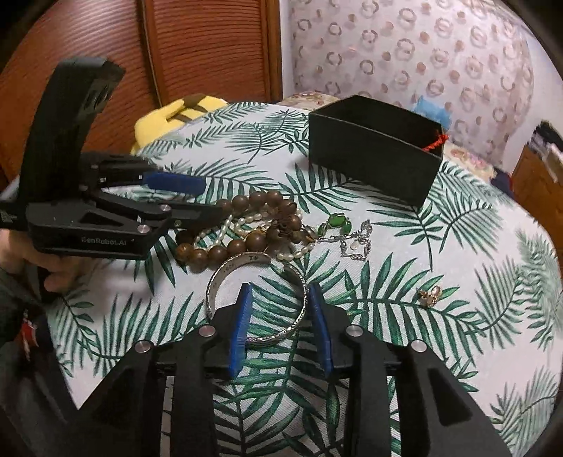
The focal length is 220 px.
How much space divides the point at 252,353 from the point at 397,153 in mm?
181

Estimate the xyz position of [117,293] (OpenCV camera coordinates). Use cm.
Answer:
(-12.8, 4.4, 13.1)

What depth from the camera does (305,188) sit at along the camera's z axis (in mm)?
195

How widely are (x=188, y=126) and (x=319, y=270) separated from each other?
0.358 m

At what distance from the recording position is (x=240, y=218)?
171 millimetres

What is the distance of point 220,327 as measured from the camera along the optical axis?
0.083 m

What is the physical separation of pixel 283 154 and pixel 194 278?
169mm

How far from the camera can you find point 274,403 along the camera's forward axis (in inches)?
3.52

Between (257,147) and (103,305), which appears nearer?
(103,305)

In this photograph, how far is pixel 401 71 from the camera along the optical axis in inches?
47.79

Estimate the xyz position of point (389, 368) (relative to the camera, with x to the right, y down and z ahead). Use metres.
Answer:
(0.041, 0.049, 0.063)

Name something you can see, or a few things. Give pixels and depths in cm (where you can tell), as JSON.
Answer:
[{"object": "gold earring", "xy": [429, 295], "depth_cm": 11.3}, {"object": "silver chain", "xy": [356, 243]}, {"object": "silver bangle", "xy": [225, 270]}, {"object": "beads", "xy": [246, 225], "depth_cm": 17.0}, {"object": "green-stone bracelet", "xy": [335, 224]}]

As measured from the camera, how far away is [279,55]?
161.6 cm

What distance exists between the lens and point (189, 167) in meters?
0.234

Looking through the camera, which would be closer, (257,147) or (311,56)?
(257,147)

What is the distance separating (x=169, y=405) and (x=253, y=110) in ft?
1.394

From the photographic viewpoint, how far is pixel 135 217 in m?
0.108
